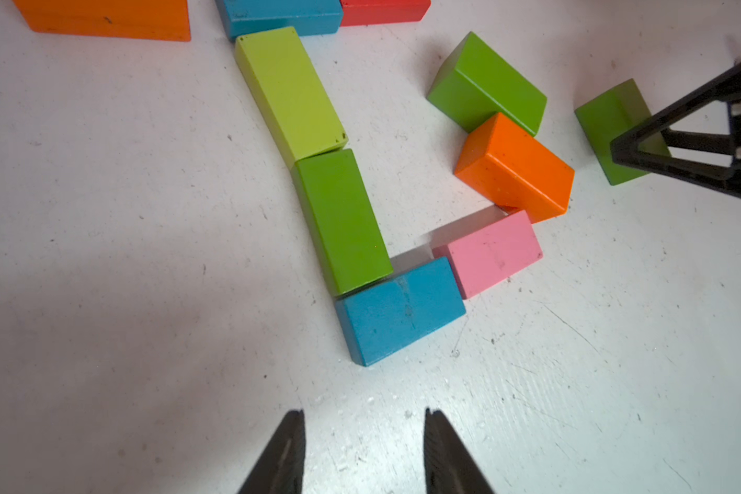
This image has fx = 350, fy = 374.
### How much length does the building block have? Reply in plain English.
Along its longest axis, the building block measures 0.060 m.

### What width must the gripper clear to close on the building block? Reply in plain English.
The building block is approximately 0.030 m in width.

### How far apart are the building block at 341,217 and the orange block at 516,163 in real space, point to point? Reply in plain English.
The vector from the building block to the orange block has a length of 0.100 m.

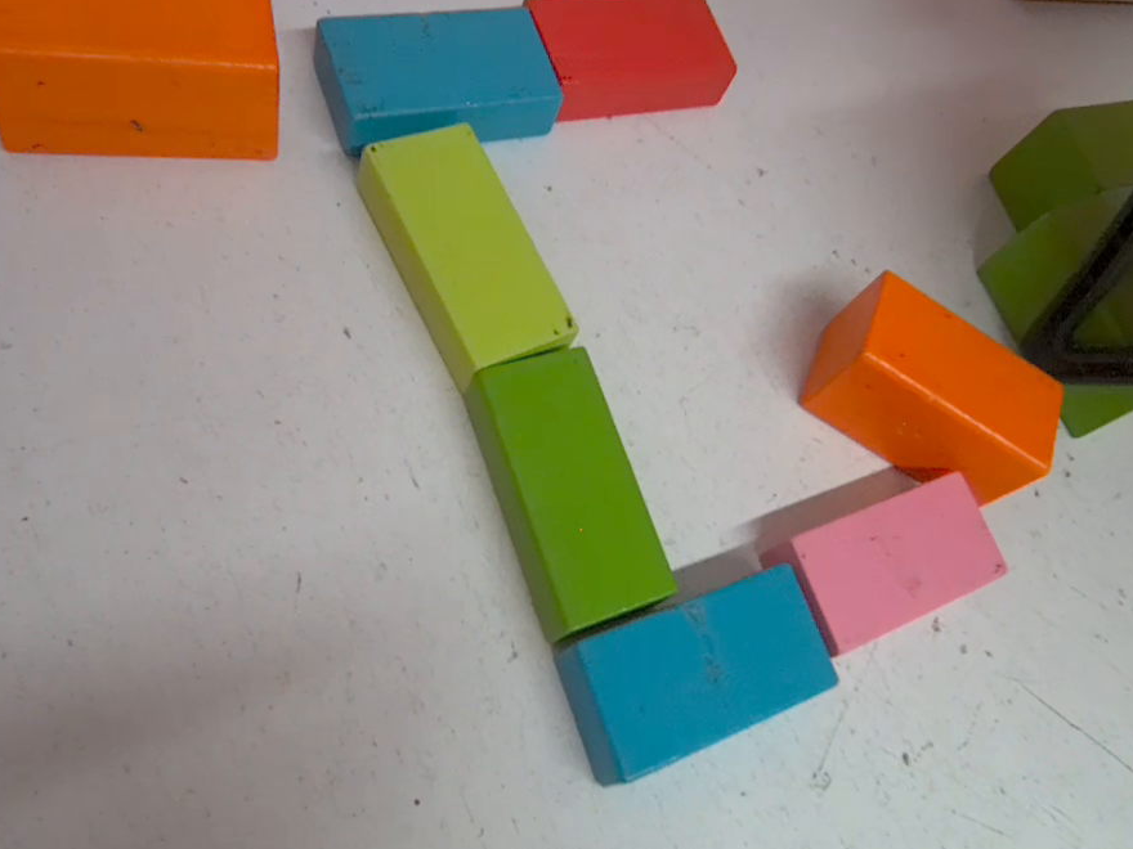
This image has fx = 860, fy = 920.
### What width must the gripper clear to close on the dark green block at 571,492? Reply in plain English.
The dark green block at 571,492 is approximately 0.031 m in width.

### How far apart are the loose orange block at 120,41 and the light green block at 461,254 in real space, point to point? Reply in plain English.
The vector from the loose orange block at 120,41 to the light green block at 461,254 has a length of 0.082 m.

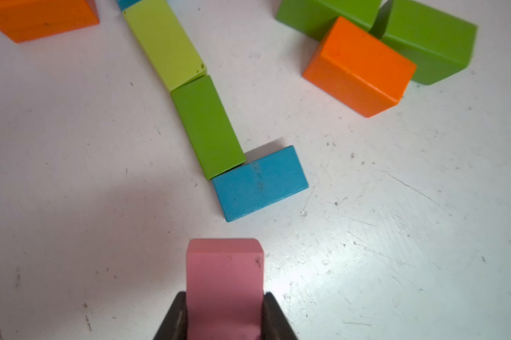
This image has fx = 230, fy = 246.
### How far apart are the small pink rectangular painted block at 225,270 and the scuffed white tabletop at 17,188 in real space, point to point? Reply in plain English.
The vector from the small pink rectangular painted block at 225,270 to the scuffed white tabletop has a length of 0.159 m.

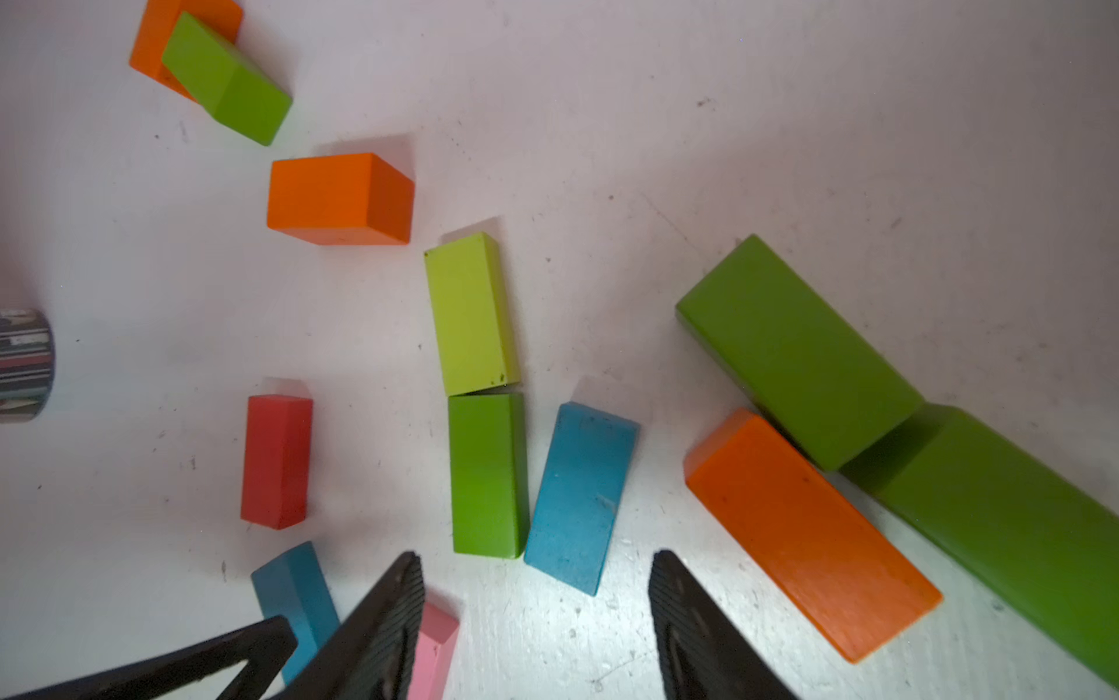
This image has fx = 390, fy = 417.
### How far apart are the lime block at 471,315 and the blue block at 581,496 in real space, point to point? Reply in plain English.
The vector from the lime block at 471,315 to the blue block at 581,496 has a length of 0.079 m.

